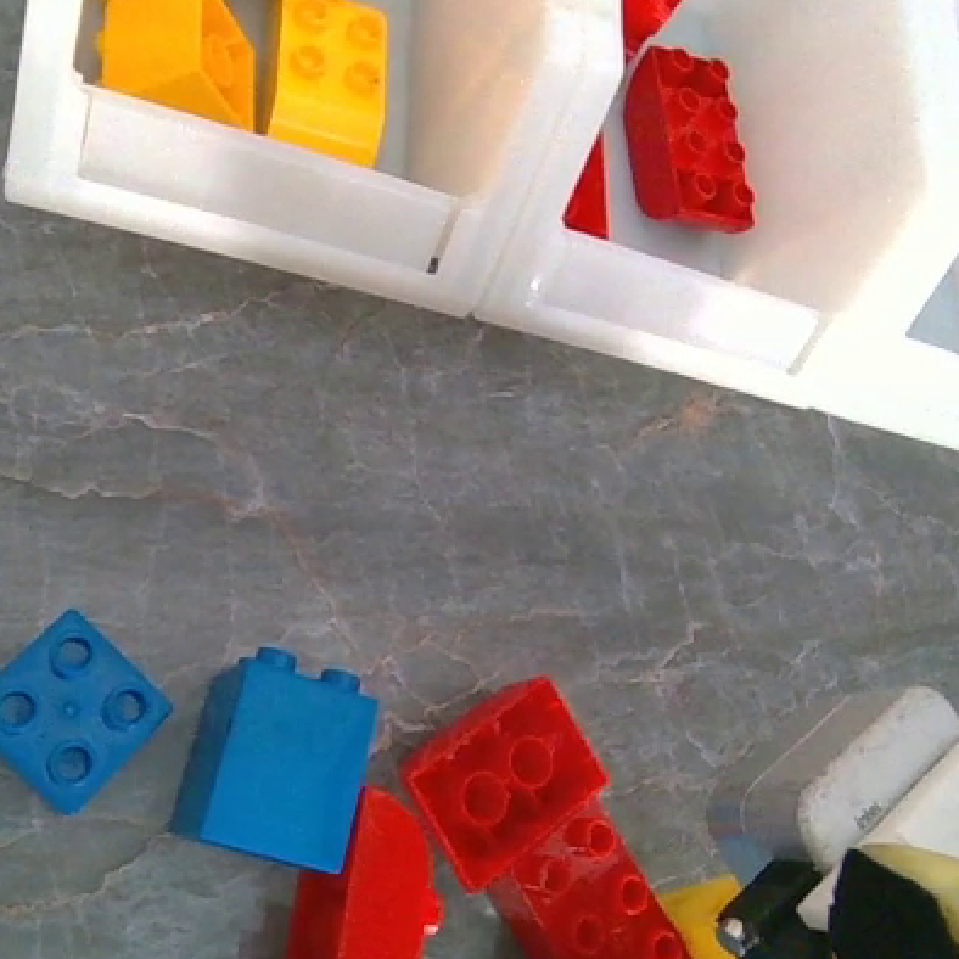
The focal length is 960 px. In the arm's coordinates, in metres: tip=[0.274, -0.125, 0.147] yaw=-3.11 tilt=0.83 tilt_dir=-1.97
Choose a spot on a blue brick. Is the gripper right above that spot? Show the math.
Blue brick: at (66, 714)
Where the gripper would land: (110, 858)
Offset right in the image ≈ -0.014 m
Offset up in the image ≈ 0.029 m
Image right, in the arm's axes = (cos(yaw), sin(yaw)) = (cos(-3.11), sin(-3.11)) = (-1.000, -0.032)
Image up, in the arm's axes = (-sin(yaw), cos(yaw)) = (0.032, -1.000)
Move = offset right × image right + offset up × image up = -0.014 × (-1.000, -0.032) + 0.029 × (0.032, -1.000) = (0.015, -0.029) m
New position = tip + move = (0.274, -0.125) + (0.015, -0.029) = (0.289, -0.154) m
Distance to move = √(0.015² + (-0.029)²) = 0.033 m
Lined up (within 0.02 m)? 0.033 ≥ 0.02, so no
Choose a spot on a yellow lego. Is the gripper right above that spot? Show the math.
Yellow lego: at (174, 45)
Where the gripper would land: (110, 858)
Offset right in the image ≈ -0.001 m
Offset up in the image ≈ 0.195 m
Image right, in the arm's axes = (cos(yaw), sin(yaw)) = (cos(-3.11), sin(-3.11)) = (-1.000, -0.032)
Image up, in the arm's axes = (-sin(yaw), cos(yaw)) = (0.032, -1.000)
Move = offset right × image right + offset up × image up = -0.001 × (-1.000, -0.032) + 0.195 × (0.032, -1.000) = (0.007, -0.195) m
New position = tip + move = (0.274, -0.125) + (0.007, -0.195) = (0.281, -0.320) m
Distance to move = √(0.007² + (-0.195)²) = 0.195 m
Lined up (within 0.02 m)? 0.195 ≥ 0.02, so no
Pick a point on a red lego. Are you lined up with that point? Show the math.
Red lego: at (509, 772)
Where the gripper would land: (110, 858)
Offset right in the image ≈ 0.091 m
Offset up in the image ≈ 0.019 m
Image right, in the arm's axes = (cos(yaw), sin(yaw)) = (cos(-3.11), sin(-3.11)) = (-1.000, -0.032)
Image up, in the arm's axes = (-sin(yaw), cos(yaw)) = (0.032, -1.000)
Move = offset right × image right + offset up × image up = 0.091 × (-1.000, -0.032) + 0.019 × (0.032, -1.000) = (-0.090, -0.022) m
New position = tip + move = (0.274, -0.125) + (-0.090, -0.022) = (0.184, -0.147) m
Distance to move = √((-0.090)² + (-0.022)²) = 0.093 m
Lined up (within 0.02 m)? 0.093 ≥ 0.02, so no
